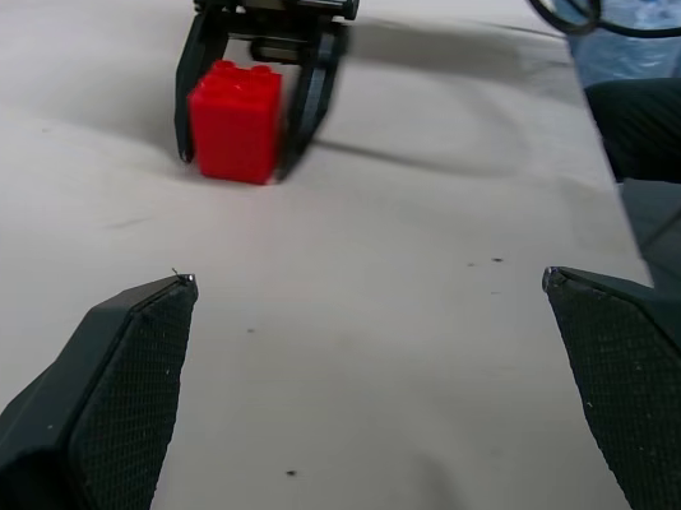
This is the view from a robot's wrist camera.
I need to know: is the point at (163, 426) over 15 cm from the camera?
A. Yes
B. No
B.

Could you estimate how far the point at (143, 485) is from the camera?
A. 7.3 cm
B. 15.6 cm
A.

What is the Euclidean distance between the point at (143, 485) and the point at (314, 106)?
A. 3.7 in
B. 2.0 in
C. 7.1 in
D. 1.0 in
C.

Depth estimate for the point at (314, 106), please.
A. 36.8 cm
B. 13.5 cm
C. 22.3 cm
C.

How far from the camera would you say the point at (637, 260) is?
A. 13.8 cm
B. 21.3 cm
B.

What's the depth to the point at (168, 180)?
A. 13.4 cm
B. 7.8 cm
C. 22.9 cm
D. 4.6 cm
C.

